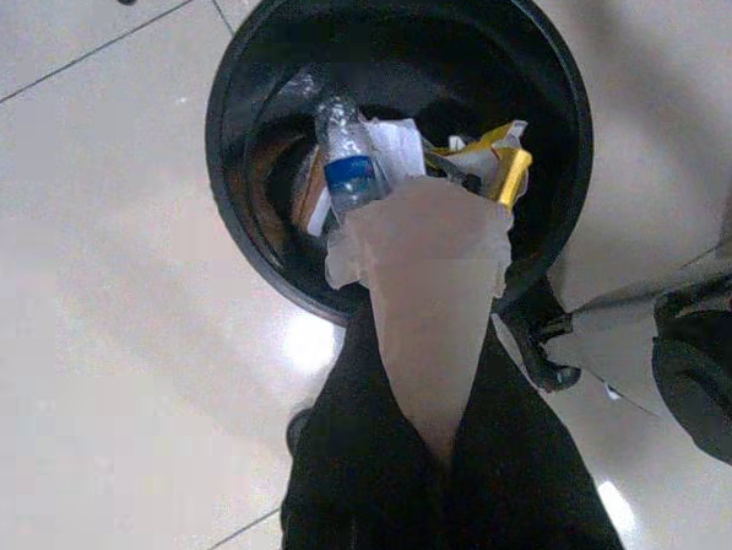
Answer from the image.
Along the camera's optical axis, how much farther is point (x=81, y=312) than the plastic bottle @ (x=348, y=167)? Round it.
9 centimetres
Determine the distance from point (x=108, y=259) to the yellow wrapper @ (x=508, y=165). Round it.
45 centimetres
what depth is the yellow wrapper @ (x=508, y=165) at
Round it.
37 centimetres
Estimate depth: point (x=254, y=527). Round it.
57 centimetres
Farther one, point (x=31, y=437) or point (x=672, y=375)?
point (x=31, y=437)
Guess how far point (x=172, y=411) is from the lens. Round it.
57 centimetres
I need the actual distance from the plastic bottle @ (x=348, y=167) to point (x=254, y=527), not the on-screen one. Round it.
42 centimetres
